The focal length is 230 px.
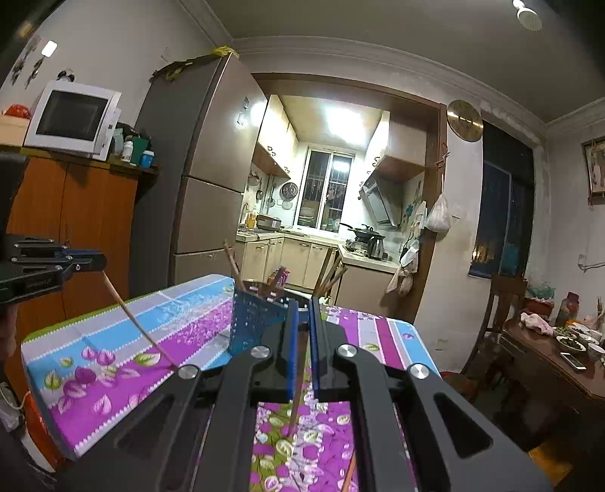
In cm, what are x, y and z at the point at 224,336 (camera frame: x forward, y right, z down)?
(46.5, -17.4, 18.8)

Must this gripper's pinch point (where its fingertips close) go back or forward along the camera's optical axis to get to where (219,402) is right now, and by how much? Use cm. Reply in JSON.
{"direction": "back", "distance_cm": 7.9}

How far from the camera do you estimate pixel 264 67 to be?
4.756 feet

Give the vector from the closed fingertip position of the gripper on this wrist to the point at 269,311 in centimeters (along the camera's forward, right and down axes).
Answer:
(23.3, -5.7, 6.2)

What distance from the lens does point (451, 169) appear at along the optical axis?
135.7 cm

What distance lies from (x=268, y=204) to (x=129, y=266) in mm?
2855

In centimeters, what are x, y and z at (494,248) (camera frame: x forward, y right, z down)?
(144.2, 156.9, -1.9)

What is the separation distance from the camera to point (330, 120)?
2.611m

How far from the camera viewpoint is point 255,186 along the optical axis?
3204mm

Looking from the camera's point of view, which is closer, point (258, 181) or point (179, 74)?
point (179, 74)

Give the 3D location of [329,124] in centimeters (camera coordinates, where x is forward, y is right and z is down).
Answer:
(274.8, 33.3, -166.3)

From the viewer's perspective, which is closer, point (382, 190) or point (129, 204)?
point (129, 204)

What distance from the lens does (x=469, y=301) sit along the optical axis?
1428mm

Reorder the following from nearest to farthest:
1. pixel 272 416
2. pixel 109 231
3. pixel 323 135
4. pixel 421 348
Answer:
pixel 272 416
pixel 421 348
pixel 109 231
pixel 323 135

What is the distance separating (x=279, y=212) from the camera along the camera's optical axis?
3.720 m

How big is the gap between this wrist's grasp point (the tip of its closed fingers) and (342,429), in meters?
0.267

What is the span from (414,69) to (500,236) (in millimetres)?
1550

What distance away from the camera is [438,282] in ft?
4.718

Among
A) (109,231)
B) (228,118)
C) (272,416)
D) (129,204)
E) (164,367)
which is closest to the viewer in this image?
(272,416)

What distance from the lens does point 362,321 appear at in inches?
27.61

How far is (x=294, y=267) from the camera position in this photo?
334.5 cm

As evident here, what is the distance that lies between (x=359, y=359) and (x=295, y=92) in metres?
2.101

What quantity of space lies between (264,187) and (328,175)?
107.0 cm

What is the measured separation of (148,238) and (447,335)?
208.0 centimetres

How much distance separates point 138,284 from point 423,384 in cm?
131.8

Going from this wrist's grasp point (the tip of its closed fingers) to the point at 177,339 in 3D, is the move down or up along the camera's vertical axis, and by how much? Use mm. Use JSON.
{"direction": "down", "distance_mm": 146}

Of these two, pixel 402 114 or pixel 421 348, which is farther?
pixel 402 114
